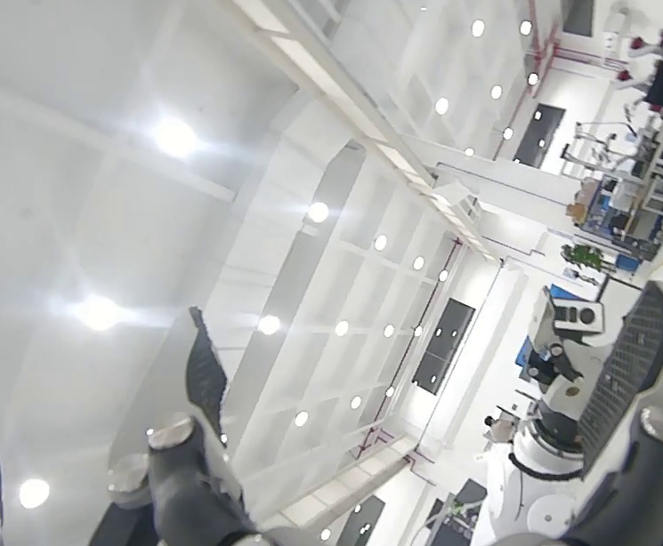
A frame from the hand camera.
Depth of point <433, 461> from the viewer in metres? Answer in a sentence. Answer: In camera coordinates, point <433, 461> has a depth of 6.54 m.
is point <165, 28> further away than 1.8 m from cam
Yes or no? Answer: Yes
Find the distance between point <428, 362> and point <433, 461>. Use metres. Answer in a sentence. Answer: The segment joining point <428, 362> and point <433, 461> has a length of 1.59 m.
What's the 3D distance point <555, 127> to point <382, 318> in metres? Answer in a sentence. Answer: Measured point to point, point <555, 127> and point <382, 318> are 4.06 m apart.
What's the camera's distance to point <376, 501> in metres? Answer in a sentence. Answer: Measured from the camera, point <376, 501> is 6.76 m away.
